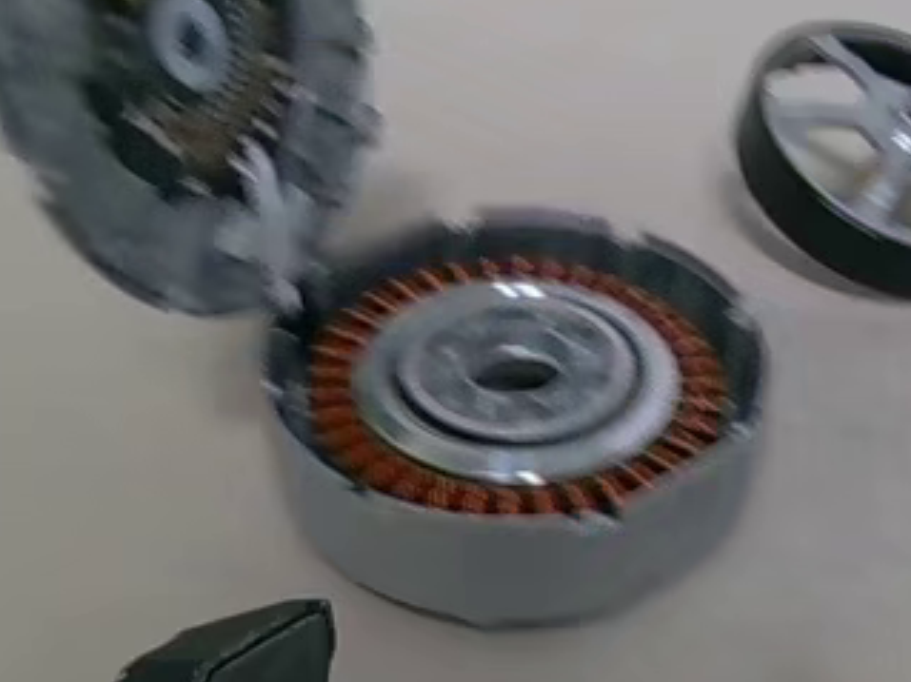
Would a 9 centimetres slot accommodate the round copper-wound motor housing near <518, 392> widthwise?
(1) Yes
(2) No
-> 1
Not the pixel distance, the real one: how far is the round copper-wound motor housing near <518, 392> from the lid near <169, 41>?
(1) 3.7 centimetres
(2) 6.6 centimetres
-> 2
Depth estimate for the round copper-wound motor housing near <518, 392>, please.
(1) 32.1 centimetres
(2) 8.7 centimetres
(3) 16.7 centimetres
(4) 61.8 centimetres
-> 3
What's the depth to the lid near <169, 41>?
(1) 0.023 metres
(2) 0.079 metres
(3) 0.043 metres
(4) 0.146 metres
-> 4
